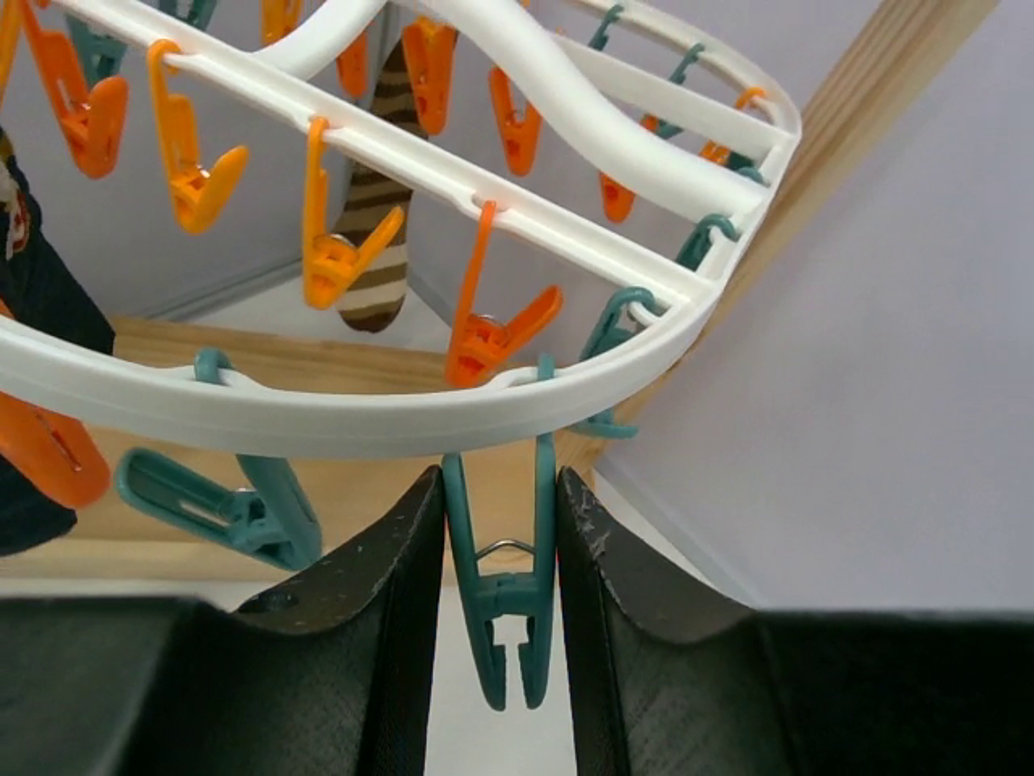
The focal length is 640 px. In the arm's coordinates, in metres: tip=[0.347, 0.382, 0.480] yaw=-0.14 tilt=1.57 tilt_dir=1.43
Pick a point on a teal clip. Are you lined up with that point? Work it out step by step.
Teal clip: pixel (501, 597)
Where the gripper would land if lowered vertically: (500, 479)
Error right in the image ~ 0.001 m
Error up in the image ~ -0.027 m
Image right, in the arm's axes = (cos(yaw), sin(yaw)) = (cos(-0.14), sin(-0.14)) = (0.990, -0.140)
Image up, in the arm's axes = (-sin(yaw), cos(yaw)) = (0.140, 0.990)
Move = error right * image right + error up * image up = 0.001 * (0.990, -0.140) + (-0.027) * (0.140, 0.990) = (-0.003, -0.027) m
New position = tip + move = (0.347, 0.382) + (-0.003, -0.027) = (0.344, 0.355) m
Length of the move = sqrt((-0.003)**2 + (-0.027)**2) = 0.027 m
Lined up (within 0.02 m)? 0.027 >= 0.02, so no
